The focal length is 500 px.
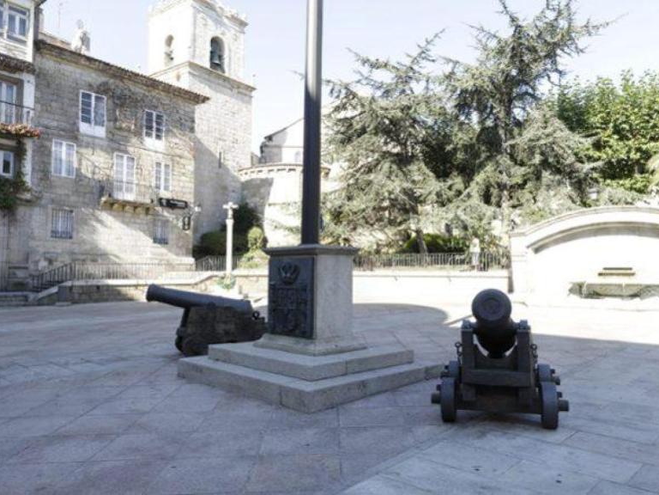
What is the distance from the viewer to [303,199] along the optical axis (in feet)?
19.5

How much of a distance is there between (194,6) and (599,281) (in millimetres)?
31250

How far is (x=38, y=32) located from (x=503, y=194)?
2307 centimetres

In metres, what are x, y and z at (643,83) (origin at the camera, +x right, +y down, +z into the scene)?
(16.29, -8.49, 25.98)

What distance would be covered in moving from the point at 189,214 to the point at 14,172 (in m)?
8.73

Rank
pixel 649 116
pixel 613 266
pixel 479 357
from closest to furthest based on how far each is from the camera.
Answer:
pixel 479 357 < pixel 613 266 < pixel 649 116

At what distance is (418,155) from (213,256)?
13.9 metres

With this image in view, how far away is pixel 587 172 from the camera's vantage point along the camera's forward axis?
70.3ft

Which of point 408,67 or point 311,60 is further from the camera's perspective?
point 408,67

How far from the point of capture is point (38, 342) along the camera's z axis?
9.15 metres

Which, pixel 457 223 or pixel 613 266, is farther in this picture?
pixel 457 223

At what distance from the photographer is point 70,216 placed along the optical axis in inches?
920

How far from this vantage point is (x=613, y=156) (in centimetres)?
2428

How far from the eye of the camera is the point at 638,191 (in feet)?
78.9

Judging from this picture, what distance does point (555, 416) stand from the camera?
398 centimetres

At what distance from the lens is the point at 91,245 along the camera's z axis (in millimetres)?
24065

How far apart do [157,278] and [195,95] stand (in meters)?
11.3

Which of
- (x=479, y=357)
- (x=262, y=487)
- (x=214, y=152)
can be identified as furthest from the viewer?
(x=214, y=152)

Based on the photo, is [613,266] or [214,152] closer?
[613,266]

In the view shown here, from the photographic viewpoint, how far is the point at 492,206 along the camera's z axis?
21349 mm

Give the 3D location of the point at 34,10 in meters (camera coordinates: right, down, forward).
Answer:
(-13.24, -10.62, 22.32)

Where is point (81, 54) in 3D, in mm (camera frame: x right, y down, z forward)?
(-11855, -9192, 23720)

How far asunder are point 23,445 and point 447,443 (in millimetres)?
3234
